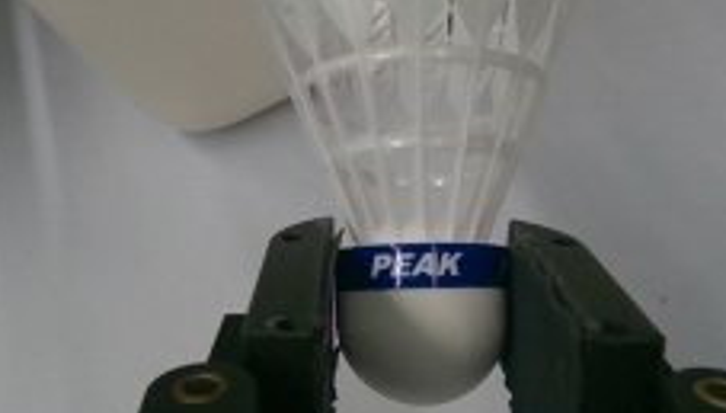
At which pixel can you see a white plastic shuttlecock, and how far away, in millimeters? column 423, row 129, 87 millimetres
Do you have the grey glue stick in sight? No
